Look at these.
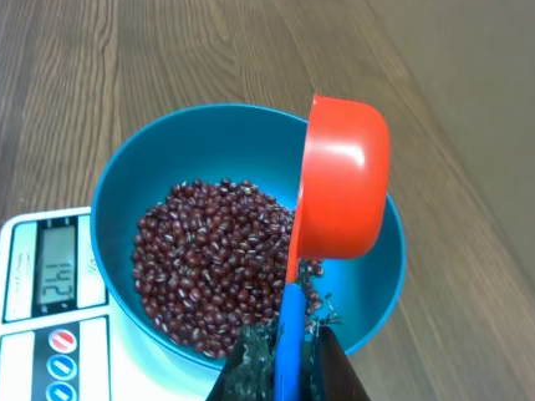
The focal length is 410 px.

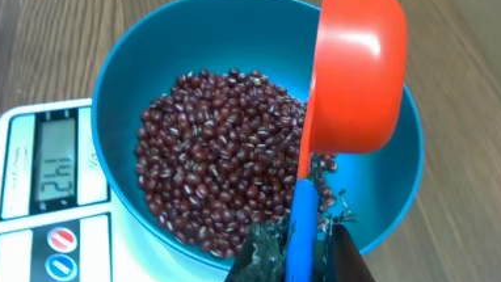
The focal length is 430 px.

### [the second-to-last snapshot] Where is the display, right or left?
Left.

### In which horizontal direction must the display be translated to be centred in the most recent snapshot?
Right.

